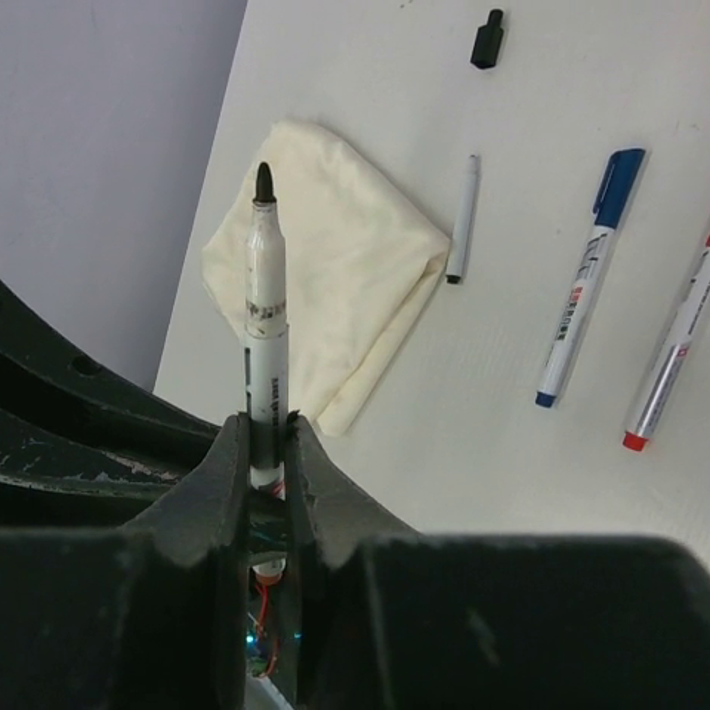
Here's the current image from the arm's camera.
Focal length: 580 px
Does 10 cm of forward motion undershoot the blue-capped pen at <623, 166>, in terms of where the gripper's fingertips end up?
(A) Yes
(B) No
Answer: (A)
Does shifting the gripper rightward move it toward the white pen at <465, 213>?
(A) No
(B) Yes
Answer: (B)
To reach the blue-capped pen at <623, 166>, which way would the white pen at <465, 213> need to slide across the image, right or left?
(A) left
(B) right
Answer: (B)
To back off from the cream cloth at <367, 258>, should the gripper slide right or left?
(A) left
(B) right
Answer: (A)
